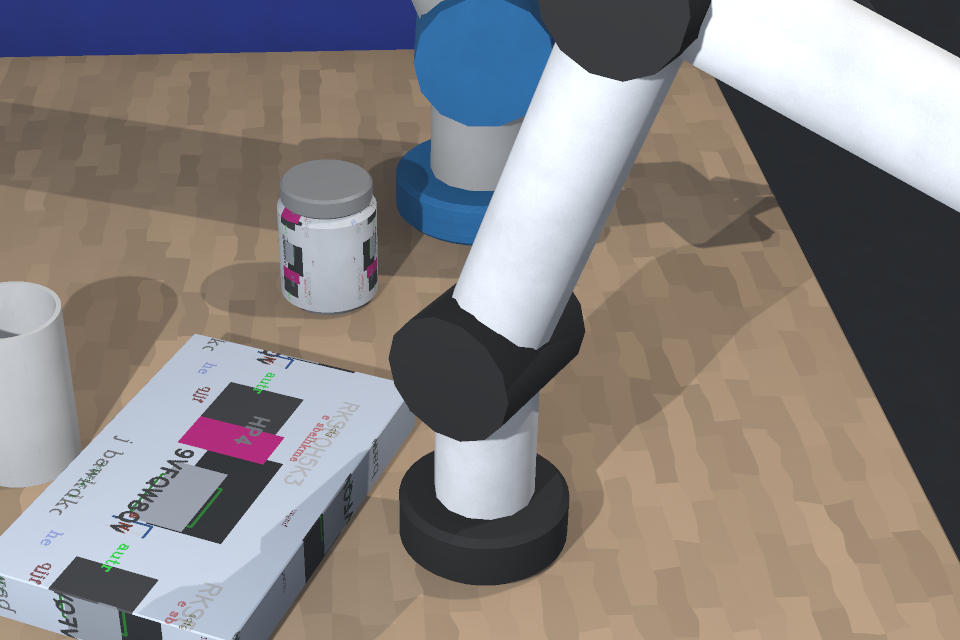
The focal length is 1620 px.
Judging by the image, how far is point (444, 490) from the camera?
3.049ft

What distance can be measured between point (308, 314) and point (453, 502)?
0.932 feet

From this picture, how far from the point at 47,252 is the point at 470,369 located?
50.4cm

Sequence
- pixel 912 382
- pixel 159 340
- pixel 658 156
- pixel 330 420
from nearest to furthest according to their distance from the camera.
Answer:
pixel 330 420 → pixel 159 340 → pixel 658 156 → pixel 912 382

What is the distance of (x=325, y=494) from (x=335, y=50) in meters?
0.712

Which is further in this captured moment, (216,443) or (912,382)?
(912,382)

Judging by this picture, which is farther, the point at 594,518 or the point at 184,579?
the point at 594,518

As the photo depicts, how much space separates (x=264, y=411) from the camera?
101.1 cm

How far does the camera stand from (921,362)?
275.4 centimetres

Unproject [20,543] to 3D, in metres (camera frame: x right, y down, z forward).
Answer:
(-0.256, 0.124, 0.903)

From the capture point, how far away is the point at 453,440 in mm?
903

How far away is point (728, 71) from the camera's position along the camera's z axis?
71.3 centimetres

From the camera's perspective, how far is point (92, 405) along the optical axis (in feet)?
3.507

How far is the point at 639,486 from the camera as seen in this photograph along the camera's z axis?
1009mm

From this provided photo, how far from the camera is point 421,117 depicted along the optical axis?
1439 millimetres

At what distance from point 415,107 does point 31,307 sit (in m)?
0.539

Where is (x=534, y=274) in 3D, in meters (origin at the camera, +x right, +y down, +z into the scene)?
(0.028, -0.023, 0.820)
